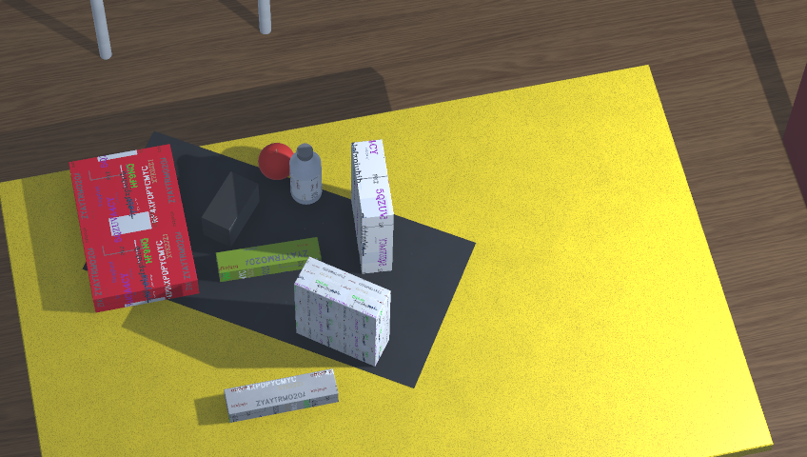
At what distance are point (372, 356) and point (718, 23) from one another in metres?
1.763

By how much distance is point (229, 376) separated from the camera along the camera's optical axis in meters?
4.045

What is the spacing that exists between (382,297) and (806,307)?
1.479 m

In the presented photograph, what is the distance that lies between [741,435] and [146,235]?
3.686 feet

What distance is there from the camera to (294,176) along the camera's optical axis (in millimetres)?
4142

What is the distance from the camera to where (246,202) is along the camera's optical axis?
414.0 centimetres

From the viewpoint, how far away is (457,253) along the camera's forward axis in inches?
164.25

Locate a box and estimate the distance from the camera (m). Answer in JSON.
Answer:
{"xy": [342, 311], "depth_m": 3.928}

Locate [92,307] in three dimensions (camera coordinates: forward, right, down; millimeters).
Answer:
(4107, -561, 142)

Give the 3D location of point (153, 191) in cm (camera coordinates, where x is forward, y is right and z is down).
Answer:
(416.3, -45.7, -6.7)

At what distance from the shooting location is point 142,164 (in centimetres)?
419.0

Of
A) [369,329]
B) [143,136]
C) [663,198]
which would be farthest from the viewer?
[143,136]

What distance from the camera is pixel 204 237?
4.179m

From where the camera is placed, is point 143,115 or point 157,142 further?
point 143,115

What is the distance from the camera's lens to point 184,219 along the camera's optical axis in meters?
4.136

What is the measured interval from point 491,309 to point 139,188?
0.681m

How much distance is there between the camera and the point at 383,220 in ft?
13.066

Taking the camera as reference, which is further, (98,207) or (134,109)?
(134,109)
